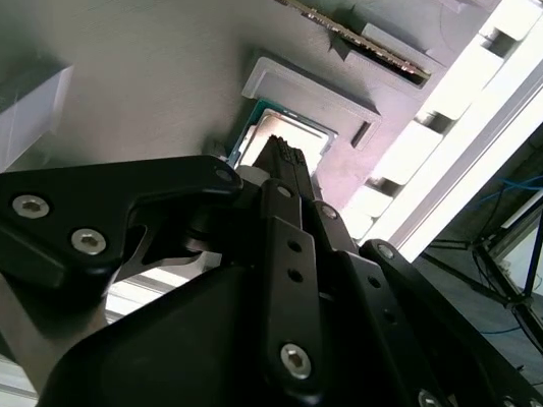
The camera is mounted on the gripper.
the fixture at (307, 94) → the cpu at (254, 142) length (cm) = 3.0
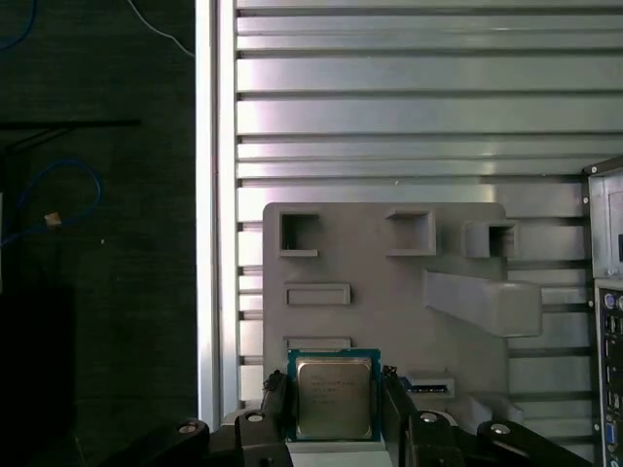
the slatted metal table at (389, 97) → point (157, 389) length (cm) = 113.9
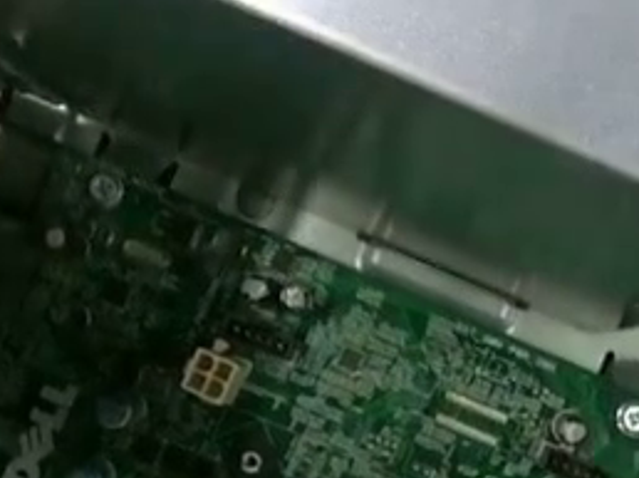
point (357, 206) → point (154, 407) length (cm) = 7.2
